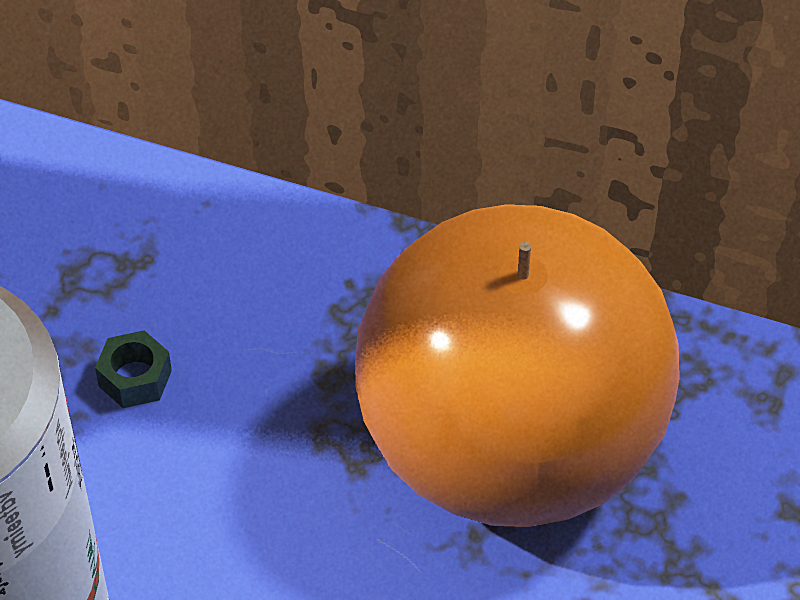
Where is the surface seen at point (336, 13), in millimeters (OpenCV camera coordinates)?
(-29, -131, 1021)

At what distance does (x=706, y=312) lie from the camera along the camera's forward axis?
56.7 cm

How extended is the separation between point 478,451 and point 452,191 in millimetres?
614

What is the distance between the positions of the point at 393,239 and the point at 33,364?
20.0cm

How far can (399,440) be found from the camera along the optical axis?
1.625ft

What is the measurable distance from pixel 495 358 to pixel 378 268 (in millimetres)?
102

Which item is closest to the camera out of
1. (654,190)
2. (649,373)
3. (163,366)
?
(649,373)

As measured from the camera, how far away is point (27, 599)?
0.416m

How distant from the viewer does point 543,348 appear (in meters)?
0.480

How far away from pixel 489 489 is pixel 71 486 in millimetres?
111

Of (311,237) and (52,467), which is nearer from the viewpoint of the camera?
(52,467)

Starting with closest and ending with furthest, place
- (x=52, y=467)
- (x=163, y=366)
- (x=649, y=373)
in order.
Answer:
(x=52, y=467), (x=649, y=373), (x=163, y=366)

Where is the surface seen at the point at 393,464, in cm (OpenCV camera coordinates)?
(-0.1, 3.7, 50.6)

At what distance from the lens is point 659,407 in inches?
19.55

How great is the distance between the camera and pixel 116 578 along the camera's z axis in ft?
1.708

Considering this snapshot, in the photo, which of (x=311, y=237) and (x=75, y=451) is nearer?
(x=75, y=451)

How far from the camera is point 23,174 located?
59.4 cm

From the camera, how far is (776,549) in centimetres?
52.5

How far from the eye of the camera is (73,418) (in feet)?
1.796

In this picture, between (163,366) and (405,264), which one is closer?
(405,264)

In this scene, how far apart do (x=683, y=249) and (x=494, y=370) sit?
23.49 inches

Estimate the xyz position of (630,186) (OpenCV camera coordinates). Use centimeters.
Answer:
(10.8, -5.3, 104.2)

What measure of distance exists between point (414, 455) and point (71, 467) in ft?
0.341
